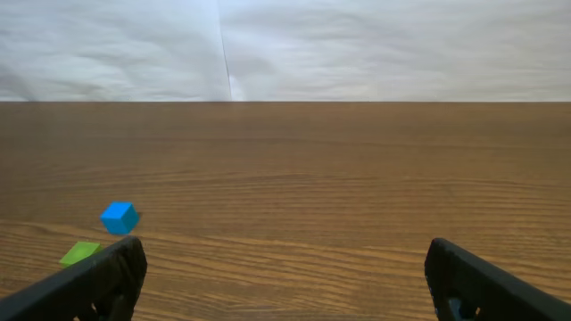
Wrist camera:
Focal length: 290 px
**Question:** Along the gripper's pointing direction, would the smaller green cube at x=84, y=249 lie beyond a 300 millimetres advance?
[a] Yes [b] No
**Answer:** [b]

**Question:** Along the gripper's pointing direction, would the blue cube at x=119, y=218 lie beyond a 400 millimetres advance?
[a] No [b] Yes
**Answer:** [a]

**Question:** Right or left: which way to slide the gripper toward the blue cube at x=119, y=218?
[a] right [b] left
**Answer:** [b]

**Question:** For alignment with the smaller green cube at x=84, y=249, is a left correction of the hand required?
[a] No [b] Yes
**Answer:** [b]

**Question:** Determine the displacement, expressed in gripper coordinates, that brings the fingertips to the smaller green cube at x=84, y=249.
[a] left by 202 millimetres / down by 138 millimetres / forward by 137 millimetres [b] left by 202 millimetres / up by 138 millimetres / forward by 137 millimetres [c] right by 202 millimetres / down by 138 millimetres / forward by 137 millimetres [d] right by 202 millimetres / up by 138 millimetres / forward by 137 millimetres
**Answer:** [a]

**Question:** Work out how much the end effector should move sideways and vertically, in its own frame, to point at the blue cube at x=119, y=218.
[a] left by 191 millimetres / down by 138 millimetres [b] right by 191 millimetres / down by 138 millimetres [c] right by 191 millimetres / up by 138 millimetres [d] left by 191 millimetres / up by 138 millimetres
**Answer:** [a]

